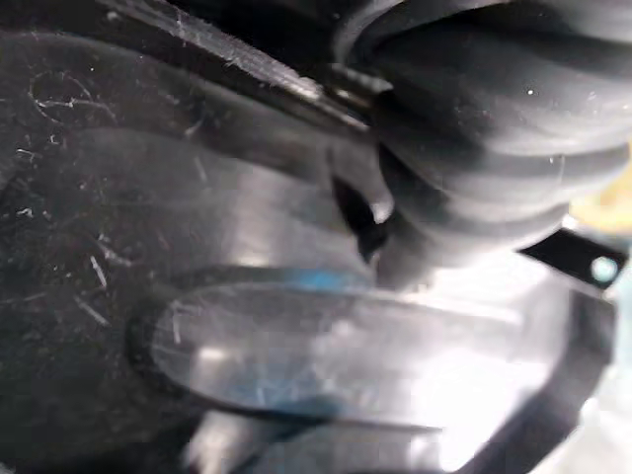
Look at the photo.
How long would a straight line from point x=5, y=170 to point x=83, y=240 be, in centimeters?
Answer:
Roughly 2.7 centimeters in a straight line.
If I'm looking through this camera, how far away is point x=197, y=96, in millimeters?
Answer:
That's 100 millimeters.
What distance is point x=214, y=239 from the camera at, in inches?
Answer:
Depth: 4.4 inches.
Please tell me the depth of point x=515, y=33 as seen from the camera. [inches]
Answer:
Roughly 1.6 inches.
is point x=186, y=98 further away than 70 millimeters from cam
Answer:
yes
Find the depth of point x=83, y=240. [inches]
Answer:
About 3.8 inches.
